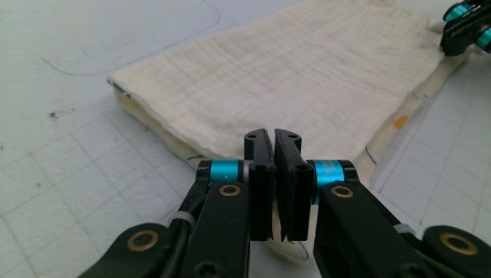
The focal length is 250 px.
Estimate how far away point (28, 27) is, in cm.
18.3
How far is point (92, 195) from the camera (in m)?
0.118
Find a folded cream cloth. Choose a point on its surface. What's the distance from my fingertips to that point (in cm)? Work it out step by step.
Where the fingertips would meet: at (267, 155), depth ≈ 11.4 cm
Folded cream cloth: at (301, 75), depth ≈ 19.3 cm
Forward = object depth - fingertip depth = 19.3 - 11.4 = 7.9 cm
Right of the fingertips ≈ 3.3 cm
Down from the fingertips ≈ -5.6 cm
Distance = √(forward² + right² + down²) = √(7.9² + 3.3² + (-5.6)²) = 10.2 cm
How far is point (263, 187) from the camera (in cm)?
7.8
